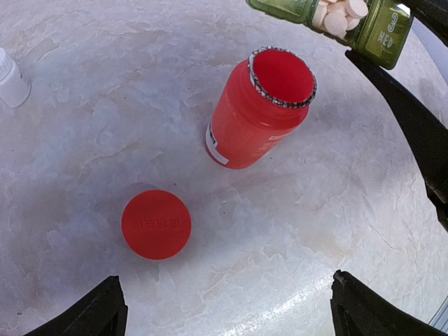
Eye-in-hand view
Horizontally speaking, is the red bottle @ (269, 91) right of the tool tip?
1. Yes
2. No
1
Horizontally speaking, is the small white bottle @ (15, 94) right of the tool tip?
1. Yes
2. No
2
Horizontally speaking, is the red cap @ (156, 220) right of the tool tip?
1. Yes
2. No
2
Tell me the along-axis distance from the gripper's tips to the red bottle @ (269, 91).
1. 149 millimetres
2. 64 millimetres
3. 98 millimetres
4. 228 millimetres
2
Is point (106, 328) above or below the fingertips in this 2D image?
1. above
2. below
2
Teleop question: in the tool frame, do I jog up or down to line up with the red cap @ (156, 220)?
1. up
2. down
2
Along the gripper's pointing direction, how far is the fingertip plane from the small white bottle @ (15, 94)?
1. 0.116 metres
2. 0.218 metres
1
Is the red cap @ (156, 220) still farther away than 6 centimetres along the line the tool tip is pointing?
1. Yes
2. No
1
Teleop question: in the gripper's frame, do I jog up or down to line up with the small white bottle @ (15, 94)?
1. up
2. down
1
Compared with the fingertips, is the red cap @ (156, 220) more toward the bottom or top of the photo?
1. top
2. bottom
1
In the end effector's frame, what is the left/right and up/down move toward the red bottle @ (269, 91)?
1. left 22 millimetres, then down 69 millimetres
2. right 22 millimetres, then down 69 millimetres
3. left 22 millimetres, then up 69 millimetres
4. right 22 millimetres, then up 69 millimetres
4
